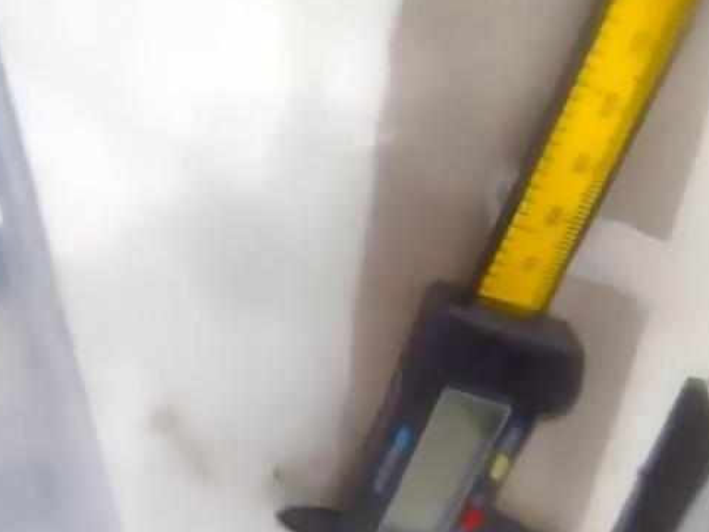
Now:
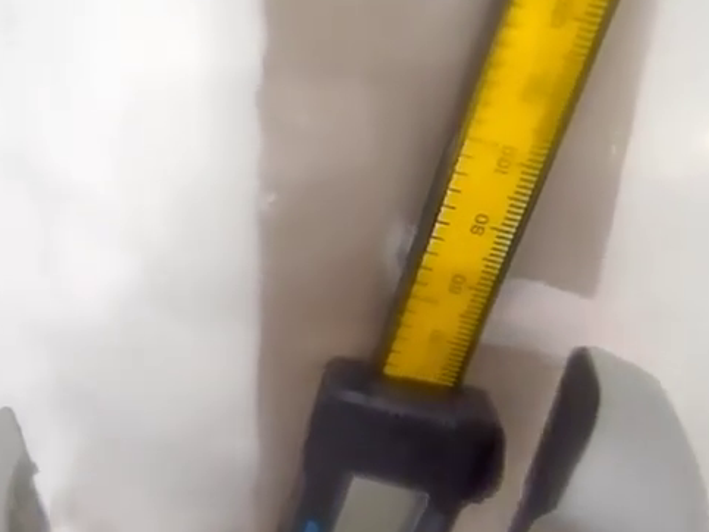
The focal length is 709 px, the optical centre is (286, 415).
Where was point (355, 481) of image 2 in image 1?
[446, 392]
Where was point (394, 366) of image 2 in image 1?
[489, 289]
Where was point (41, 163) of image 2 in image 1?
[189, 93]
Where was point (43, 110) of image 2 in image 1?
[196, 45]
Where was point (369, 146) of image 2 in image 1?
[483, 91]
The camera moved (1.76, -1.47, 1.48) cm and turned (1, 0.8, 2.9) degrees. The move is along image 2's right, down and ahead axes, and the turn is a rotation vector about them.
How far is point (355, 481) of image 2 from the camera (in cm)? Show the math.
Same point in image 1: (446, 392)
Lens distortion: small
Without the rotation = (446, 392) rotated by (-1, -0.8, -2.9) degrees = (435, 397)
Disparity in y = 397 - 481 = -84 px
Pixels from centre = 397 - 415 = -18 px
Depth = (focal length · move down - pixels from centre · move ahead) / disparity = (709 · (-1.47) - (-18) · 1.48) / (-84) = (-1042.23 - (-26.64)) / (-84) = -1015.59 / (-84) = 12.1 cm
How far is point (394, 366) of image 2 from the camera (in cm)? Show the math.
Same point in image 1: (489, 289)
Lens distortion: small
Without the rotation = (489, 289) rotated by (-1, -0.8, -2.9) degrees = (471, 292)
Disparity in x = 471 - 394 = 77 px
Pixels from centre = 471 - 286 = 185 px
Depth = (focal length · move right - pixels from centre · move ahead) / disparity = (709 · 1.76 - 185 · 1.48) / 77 = (1247.84 - 273.8) / 77 = 974.04 / 77 = 12.6 cm
